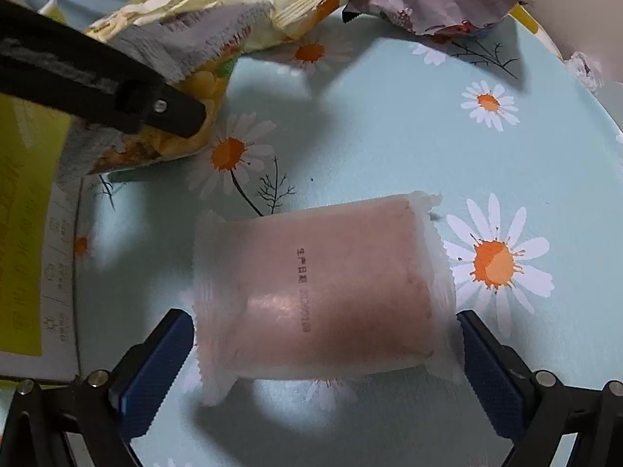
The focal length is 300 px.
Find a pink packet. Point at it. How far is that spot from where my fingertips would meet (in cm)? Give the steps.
Where the fingertips would meet: at (323, 310), depth ≈ 12.9 cm
Pink packet: at (320, 286), depth ≈ 10.3 cm
Forward = object depth - fingertip depth = 10.3 - 12.9 = -2.6 cm
Right of the fingertips ≈ -0.1 cm
Down from the fingertips ≈ -1.6 cm
Distance = √(forward² + right² + down²) = √((-2.6)² + (-0.1)² + (-1.6)²) = 3.1 cm
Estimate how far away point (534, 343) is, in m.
0.11
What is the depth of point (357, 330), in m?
0.10
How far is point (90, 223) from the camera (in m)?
0.17
